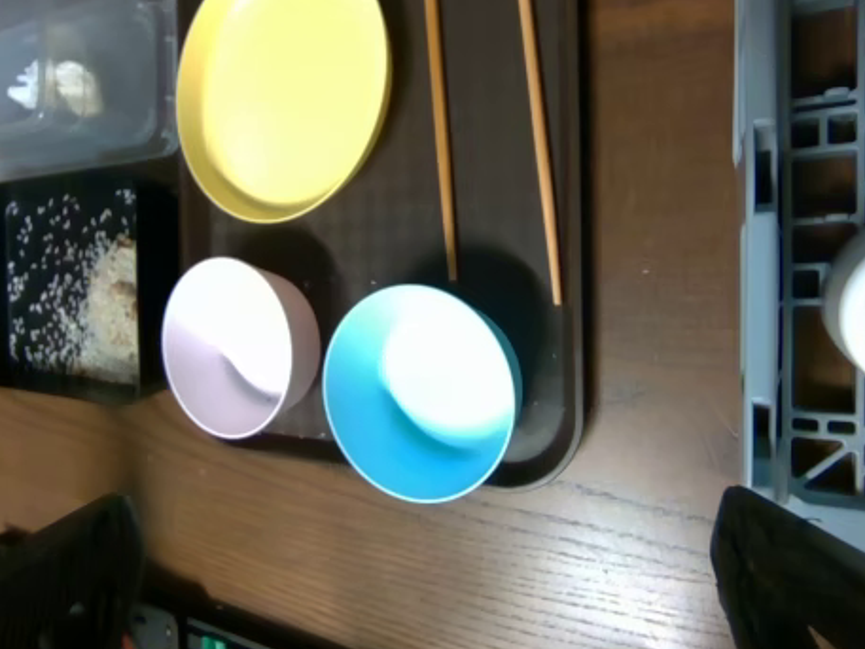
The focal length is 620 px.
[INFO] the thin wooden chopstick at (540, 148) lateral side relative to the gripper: right
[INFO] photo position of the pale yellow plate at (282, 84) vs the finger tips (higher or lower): higher
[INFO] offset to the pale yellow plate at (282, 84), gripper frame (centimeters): 9.4 to the left; 4.3 up; 38.0 forward
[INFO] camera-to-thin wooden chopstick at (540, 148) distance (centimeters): 33.5
